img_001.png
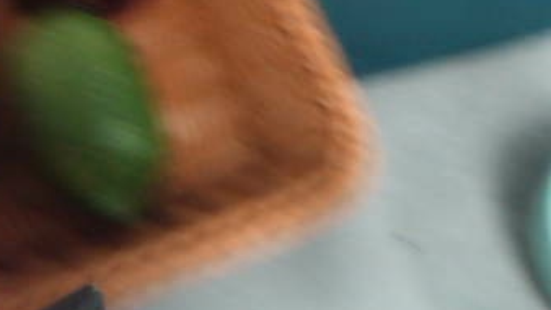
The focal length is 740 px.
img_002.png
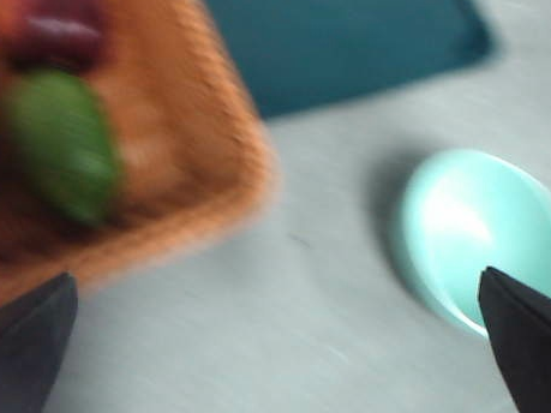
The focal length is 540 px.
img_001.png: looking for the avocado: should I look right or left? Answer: Left.
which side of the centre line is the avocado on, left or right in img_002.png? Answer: Left.
